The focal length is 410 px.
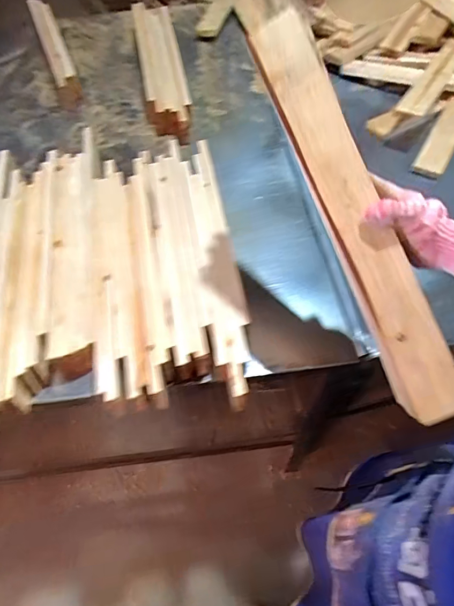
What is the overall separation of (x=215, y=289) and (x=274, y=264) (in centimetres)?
17.4

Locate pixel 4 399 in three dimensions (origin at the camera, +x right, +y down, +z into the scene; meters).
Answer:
(-0.322, 0.140, 0.568)

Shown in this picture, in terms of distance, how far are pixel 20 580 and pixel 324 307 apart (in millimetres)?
1063

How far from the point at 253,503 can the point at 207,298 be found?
801 mm

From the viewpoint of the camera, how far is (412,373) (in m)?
0.483

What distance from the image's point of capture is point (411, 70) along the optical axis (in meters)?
1.242

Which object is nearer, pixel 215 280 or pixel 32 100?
pixel 215 280

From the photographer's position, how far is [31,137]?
3.531ft

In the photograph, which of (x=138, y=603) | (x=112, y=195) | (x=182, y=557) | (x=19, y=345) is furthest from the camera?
(x=182, y=557)

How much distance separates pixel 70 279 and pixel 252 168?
1.597 feet

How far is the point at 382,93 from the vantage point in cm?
120.9

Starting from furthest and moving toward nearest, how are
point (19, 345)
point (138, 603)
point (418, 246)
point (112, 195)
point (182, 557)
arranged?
point (182, 557) > point (138, 603) > point (112, 195) > point (19, 345) > point (418, 246)

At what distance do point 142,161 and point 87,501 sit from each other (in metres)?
0.937

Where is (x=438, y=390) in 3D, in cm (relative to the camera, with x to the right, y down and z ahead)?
(24.4, 10.4, 48.1)

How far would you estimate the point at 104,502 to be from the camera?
1145 mm

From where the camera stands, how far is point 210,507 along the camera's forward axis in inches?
45.98

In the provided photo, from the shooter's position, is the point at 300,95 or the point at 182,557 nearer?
the point at 300,95

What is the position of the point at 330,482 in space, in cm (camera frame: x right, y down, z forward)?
(29.9, 52.2, 115.7)

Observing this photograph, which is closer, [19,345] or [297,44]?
[297,44]

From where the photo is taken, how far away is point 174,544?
3.639ft

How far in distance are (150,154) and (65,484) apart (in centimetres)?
93.2

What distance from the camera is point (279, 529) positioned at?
1.125 m

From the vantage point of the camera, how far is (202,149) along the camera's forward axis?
91.4 centimetres
